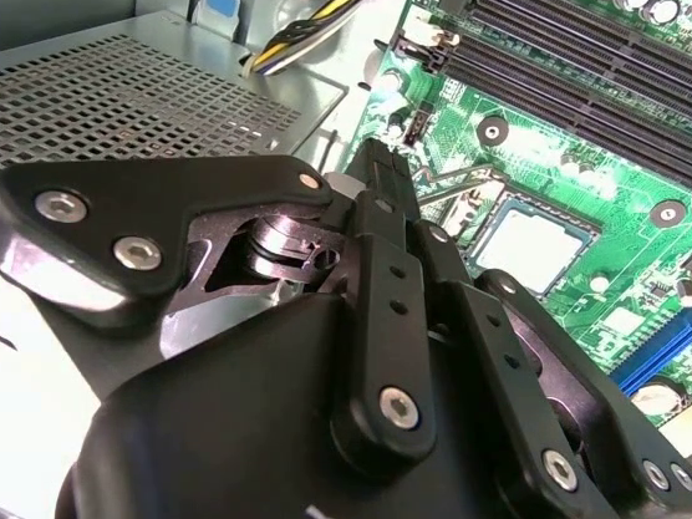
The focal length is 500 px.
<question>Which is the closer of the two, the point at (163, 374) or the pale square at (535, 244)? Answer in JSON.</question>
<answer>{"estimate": "point at (163, 374)"}</answer>
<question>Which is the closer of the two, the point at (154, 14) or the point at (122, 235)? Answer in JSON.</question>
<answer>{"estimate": "point at (122, 235)"}</answer>
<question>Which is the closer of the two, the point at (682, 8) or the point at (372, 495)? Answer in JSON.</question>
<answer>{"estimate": "point at (372, 495)"}</answer>
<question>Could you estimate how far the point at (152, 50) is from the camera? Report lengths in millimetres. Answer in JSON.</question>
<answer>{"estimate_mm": 176}</answer>
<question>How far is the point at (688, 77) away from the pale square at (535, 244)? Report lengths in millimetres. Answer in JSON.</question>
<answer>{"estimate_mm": 77}</answer>
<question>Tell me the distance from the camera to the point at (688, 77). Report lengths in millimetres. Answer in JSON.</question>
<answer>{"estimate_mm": 163}</answer>
